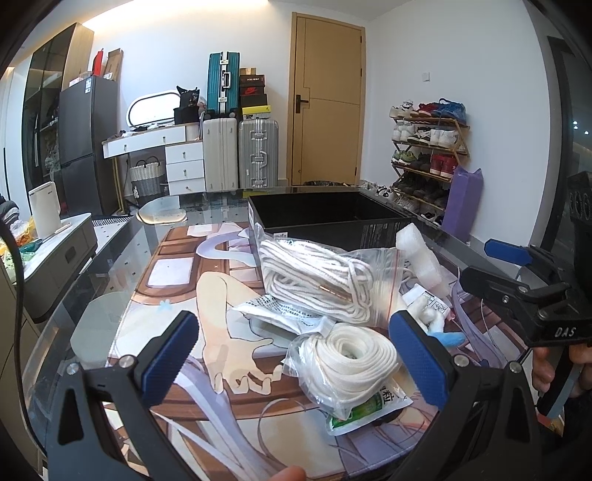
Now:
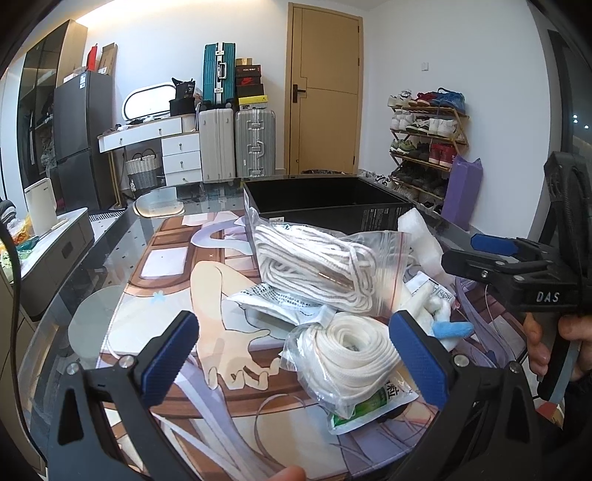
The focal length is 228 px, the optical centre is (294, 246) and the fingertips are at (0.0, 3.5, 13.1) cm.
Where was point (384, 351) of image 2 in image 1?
[380, 359]
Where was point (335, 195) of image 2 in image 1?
[336, 210]
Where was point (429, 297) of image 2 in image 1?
[424, 309]
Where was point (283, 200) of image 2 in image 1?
[287, 215]
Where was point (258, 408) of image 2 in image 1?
[261, 411]
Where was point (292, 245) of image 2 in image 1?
[294, 260]
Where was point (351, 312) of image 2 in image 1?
[349, 323]
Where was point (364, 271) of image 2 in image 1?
[362, 285]
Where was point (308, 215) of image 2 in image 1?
[310, 231]
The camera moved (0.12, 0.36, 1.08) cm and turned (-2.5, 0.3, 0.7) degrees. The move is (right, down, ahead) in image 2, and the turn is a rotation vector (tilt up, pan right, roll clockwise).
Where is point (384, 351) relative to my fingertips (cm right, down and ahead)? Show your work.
Match in image 1: (380, 359)
Lens distortion: too large to triangulate
Depth by eye ≈ 11.8 cm
Right of the camera ≈ 5.4 cm
Down from the camera ≈ 6.3 cm
Offset = (right, down, depth) - fingertips = (5.4, 6.3, 11.8) - (0.0, 3.5, 13.1) = (5.4, 2.8, -1.3) cm
Is that point where the fingertips would close? no
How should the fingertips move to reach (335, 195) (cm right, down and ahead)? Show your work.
Match in image 1: (336, 210)
Lens distortion: small
With the camera's turn undone = (336, 210) rotated by (2.5, -0.3, -0.7) degrees = (335, 199)
Parallax in y = 199 - 195 = 4 px, too small to triangulate
Depth by eye ≈ 32.0 cm
Right of the camera = (x - centre x) × depth / focal length = (335 - 294) × 32.0 / 228 = 5.8 cm
Down from the camera = (y - centre y) × depth / focal length = (195 - 246) × 32.0 / 228 = -7.2 cm
Offset = (right, down, depth) - fingertips = (5.8, -7.2, 32.0) - (0.0, 3.5, 13.1) = (5.8, -10.7, 18.9) cm
Is that point where the fingertips would close? no
